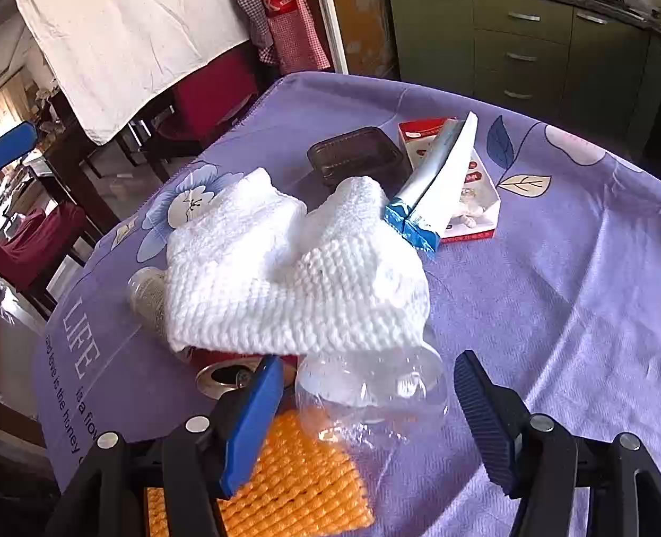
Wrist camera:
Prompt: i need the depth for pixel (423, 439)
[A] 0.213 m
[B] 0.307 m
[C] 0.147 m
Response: [C] 0.147 m

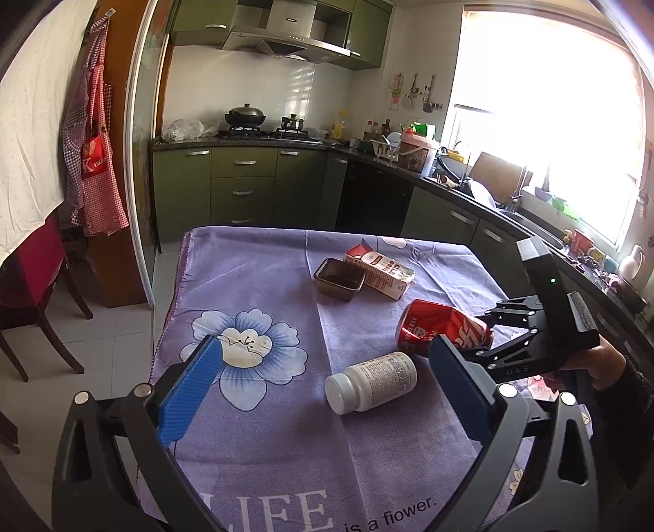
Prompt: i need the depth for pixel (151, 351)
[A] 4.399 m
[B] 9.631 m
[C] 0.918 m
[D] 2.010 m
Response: [C] 0.918 m

